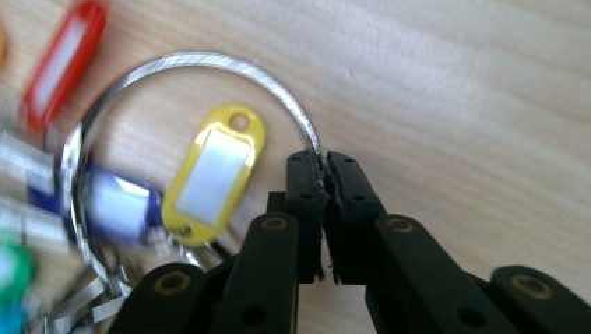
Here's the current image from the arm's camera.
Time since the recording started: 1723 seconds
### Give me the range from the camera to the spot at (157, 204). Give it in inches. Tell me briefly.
The z-distance from the camera to the spot at (157, 204) is 4.2 in.

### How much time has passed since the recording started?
1723 seconds have passed since the recording started.

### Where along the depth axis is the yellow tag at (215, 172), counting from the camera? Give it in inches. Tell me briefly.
Along the camera's viewing axis, the yellow tag at (215, 172) is 4.2 in out.

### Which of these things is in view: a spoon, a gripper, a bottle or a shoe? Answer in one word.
Gripper

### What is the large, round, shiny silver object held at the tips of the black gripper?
A metal key ring

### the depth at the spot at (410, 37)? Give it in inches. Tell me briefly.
The distance between the lens and the spot at (410, 37) is 4.2 in.

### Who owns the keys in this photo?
I can't tell who owns the keys from a photo.

